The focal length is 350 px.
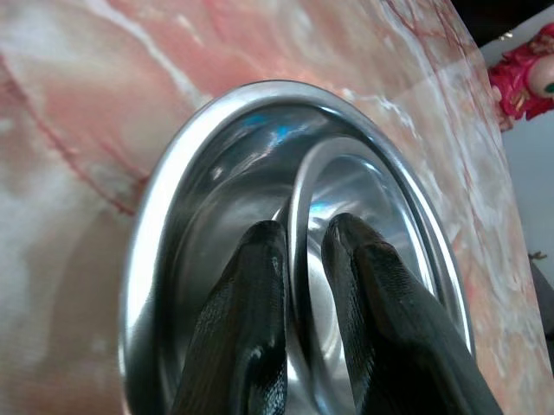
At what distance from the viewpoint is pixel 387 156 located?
0.549 ft

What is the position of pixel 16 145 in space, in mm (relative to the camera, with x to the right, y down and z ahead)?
(-79, -19, 104)

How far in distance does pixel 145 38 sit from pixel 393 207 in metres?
0.138

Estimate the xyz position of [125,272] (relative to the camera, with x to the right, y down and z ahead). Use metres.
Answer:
(-0.038, 0.016, 0.085)

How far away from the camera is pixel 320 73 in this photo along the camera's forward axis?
236 mm

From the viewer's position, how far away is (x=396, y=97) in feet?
1.038

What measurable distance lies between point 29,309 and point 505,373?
34.1 cm

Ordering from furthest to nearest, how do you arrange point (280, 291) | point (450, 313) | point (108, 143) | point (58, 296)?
point (450, 313), point (108, 143), point (58, 296), point (280, 291)

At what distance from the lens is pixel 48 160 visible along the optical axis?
108 mm

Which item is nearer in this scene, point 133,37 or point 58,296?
point 58,296

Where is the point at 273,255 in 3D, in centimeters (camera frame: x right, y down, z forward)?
(-0.1, 1.0, 7.6)

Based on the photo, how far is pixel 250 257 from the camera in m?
0.074

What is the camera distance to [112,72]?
0.434ft

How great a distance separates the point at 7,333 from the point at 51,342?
1.0 centimetres

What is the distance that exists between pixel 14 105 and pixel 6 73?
0.036 feet

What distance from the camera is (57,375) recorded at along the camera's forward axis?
9.1cm

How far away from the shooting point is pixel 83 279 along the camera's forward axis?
0.102 metres

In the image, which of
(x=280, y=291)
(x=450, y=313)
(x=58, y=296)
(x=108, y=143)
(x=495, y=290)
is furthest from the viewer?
(x=495, y=290)

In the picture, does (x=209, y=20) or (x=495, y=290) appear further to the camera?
(x=495, y=290)

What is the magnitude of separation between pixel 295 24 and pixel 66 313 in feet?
0.717

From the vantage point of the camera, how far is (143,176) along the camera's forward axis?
0.412ft

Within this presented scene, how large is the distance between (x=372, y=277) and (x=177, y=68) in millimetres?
131

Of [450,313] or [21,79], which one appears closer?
[21,79]
